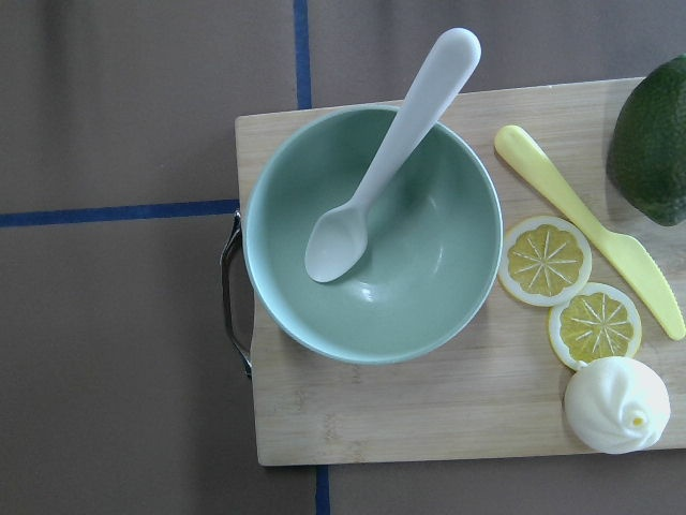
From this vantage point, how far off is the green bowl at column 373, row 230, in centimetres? 31.3
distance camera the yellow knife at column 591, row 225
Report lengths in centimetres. 32.0
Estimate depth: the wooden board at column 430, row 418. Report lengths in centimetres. 32.9
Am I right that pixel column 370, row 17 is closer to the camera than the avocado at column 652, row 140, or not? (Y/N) N.
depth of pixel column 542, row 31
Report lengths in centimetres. 33.9
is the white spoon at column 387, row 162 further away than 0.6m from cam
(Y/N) N.
